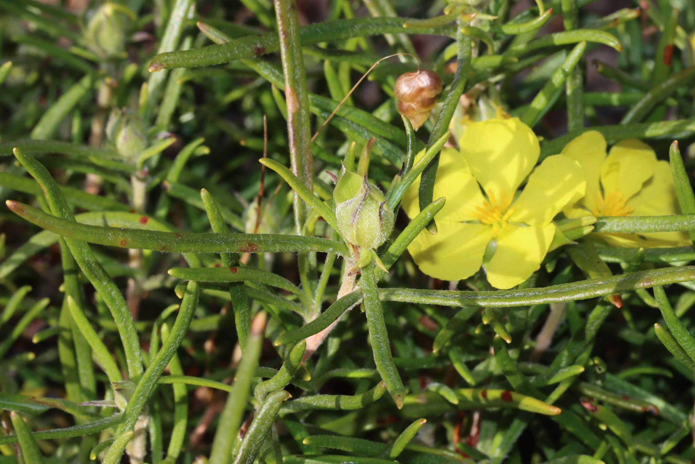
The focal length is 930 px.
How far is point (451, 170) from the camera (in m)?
0.119
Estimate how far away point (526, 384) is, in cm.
11.5
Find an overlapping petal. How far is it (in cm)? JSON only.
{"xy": [451, 250], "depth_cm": 11.4}
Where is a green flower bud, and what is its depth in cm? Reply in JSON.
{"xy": [361, 211], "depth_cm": 9.8}
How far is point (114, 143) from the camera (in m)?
0.136
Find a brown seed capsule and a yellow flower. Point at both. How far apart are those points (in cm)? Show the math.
Brown seed capsule: at (417, 95), depth: about 11.4 cm
Yellow flower: at (495, 204), depth: about 12.3 cm
Gap in the image plane: about 1.7 cm
Depth gap = 12.3 - 11.4 = 0.9 cm
Straight-line distance = sqrt(gap in the image plane^2 + depth gap^2) = sqrt(1.7^2 + 0.9^2) = 1.9 cm
